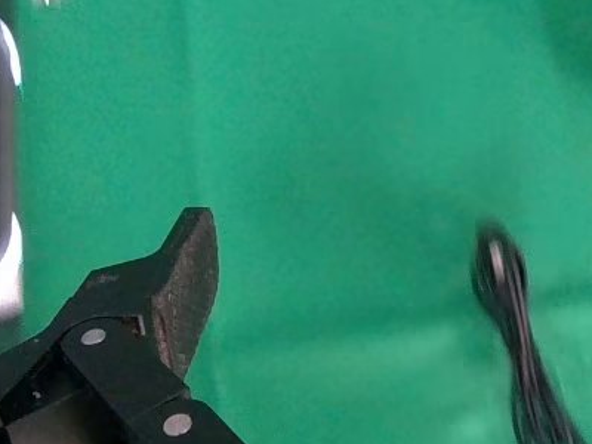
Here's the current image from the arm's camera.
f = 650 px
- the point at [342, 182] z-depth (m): 0.365
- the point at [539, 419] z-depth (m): 0.337
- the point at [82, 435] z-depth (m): 0.105
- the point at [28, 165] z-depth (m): 0.372
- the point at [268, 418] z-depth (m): 0.346
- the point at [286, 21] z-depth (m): 0.382
